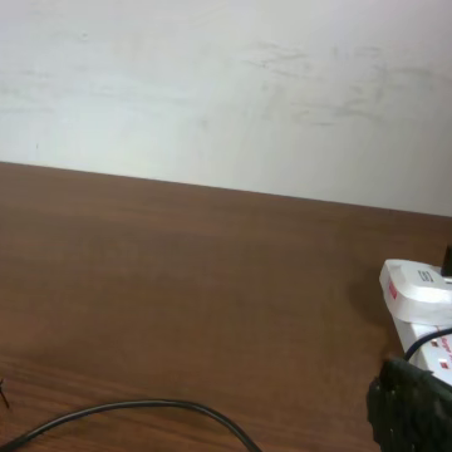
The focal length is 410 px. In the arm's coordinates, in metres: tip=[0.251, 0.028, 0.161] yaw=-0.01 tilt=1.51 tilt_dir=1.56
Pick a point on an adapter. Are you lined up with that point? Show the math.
Adapter: pixel (430, 288)
Spot straight below the gripper: below the picture
Gap right in the picture ≈ 0.217 m
Gap up in the picture ≈ 0.220 m
Picture right, in the arm's axes = (cos(yaw), sin(yaw)) = (cos(-0.01), sin(-0.01)) = (1.000, -0.010)
Picture up, in the arm's axes = (-sin(yaw), cos(yaw)) = (0.010, 1.000)
Move = gap right * picture right + gap up * picture up = 0.217 * (1.000, -0.010) + 0.220 * (0.010, 1.000) = (0.219, 0.218) m
New position = tip + move = (0.251, 0.028) + (0.219, 0.218) = (0.470, 0.246) m
Distance to move = sqrt(0.219^2 + 0.218^2) = 0.309 m
Lined up (within 0.02 m)? 0.309 >= 0.02, so no
